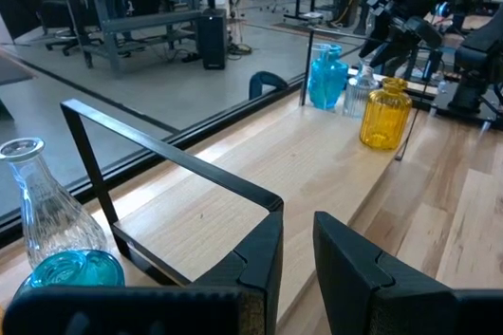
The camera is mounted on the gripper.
how much to move the arm left or right and up or down so it lines up with the amber-yellow vase at (390, 103)
I need it in cm. Roughly is fine. Count right and down as positive.
[15, 0]
How far forward along the tool axis does the amber-yellow vase at (390, 103) sit relative to the gripper's fingertips, in cm? Roughly is fine.
34
